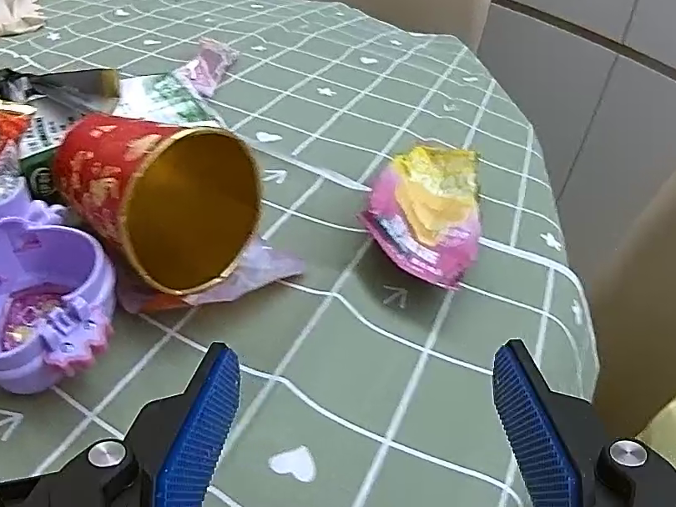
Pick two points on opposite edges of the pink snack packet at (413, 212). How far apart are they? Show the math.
Physical span ≈ 6.1 cm
Endpoints: (366, 205), (481, 223)
Span in pixels = √((481 − 366)² + (223 − 205)²) = 116 px
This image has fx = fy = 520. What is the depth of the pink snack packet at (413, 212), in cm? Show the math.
Depth = focal length × physical span ÷ span in pixels = 520 × 6.1 ÷ 116 = 27.3 cm
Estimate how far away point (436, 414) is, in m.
0.187
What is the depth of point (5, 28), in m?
0.407
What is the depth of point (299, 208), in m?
0.272
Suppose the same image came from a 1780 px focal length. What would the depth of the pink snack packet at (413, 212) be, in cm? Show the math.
Depth = focal length × physical span ÷ span in pixels = 1780 × 6.1 ÷ 116 = 93.6 cm
